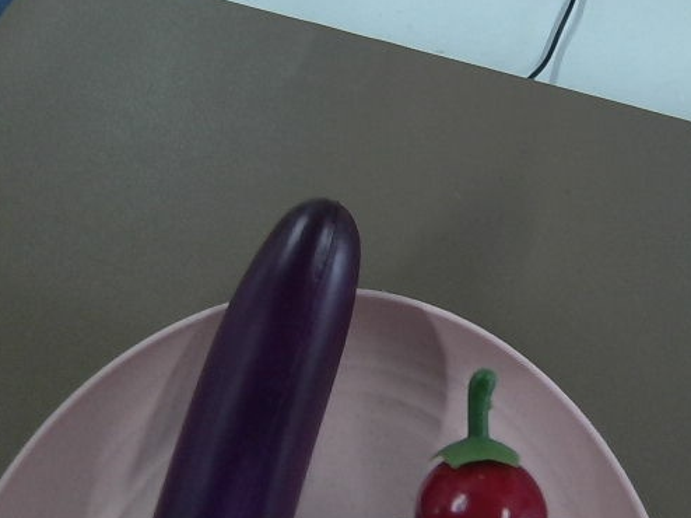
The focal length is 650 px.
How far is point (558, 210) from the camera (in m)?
0.278
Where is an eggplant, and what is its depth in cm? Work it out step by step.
Location: (239, 461)
Edges: (205, 363), (327, 399)
Size in the image = √((327 - 205)² + (399 - 363)²) = 127 px
Real size ≈ 4.0 cm
Distance from the camera = focal length × real size / size in the image = 650 × 4.0 / 127 = 20.5 cm
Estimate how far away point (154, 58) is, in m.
0.325
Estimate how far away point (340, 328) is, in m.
0.211
